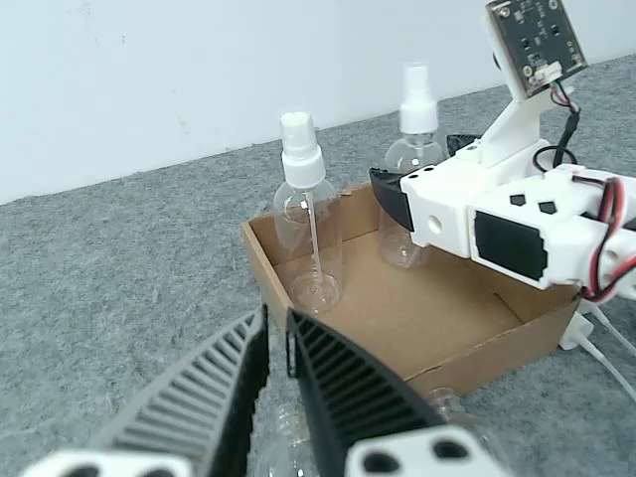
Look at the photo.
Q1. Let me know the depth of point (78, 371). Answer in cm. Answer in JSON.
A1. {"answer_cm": 34.5}

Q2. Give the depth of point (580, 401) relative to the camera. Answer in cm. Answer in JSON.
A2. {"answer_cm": 28.7}

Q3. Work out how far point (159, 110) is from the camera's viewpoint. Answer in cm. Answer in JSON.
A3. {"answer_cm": 55.3}

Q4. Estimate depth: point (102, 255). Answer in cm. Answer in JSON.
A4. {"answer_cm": 44.8}

